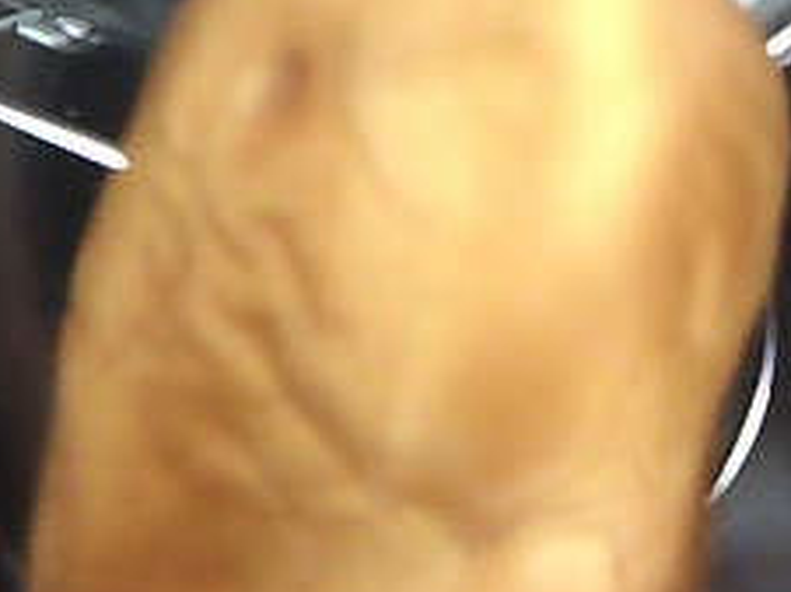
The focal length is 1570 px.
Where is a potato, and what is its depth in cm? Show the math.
Pixel: (425, 278)
Opposite edges: (60, 358), (710, 461)
Size in pixels = sqrt((710 - 60)^2 + (461 - 358)^2) = 658 px
Actual size ≈ 4.3 cm
Depth = focal length * actual size / size in pixels = 1570 * 4.3 / 658 = 10.3 cm
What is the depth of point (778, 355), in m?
0.16
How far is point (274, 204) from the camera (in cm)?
9.7
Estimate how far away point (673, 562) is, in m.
0.10
